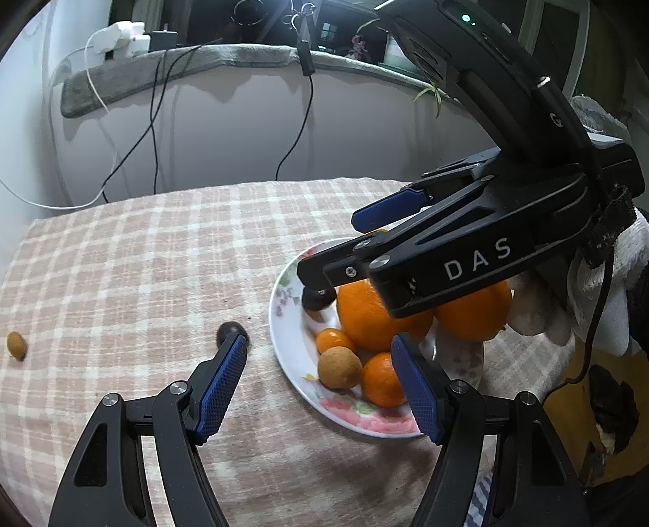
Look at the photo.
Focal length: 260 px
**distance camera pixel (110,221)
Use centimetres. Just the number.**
23

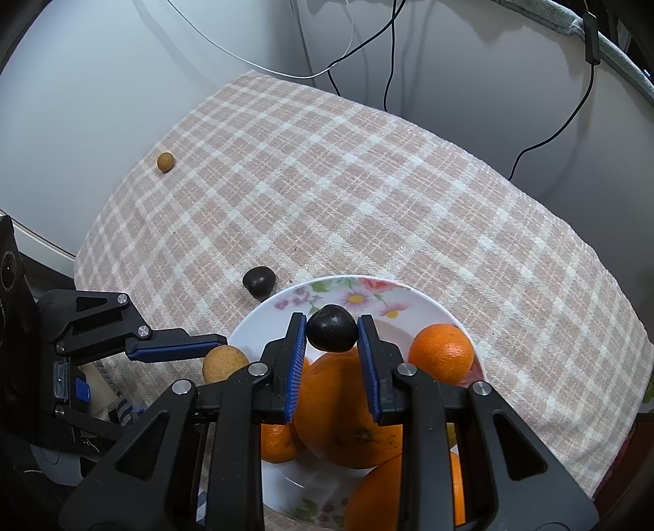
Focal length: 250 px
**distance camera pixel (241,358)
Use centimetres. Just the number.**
12

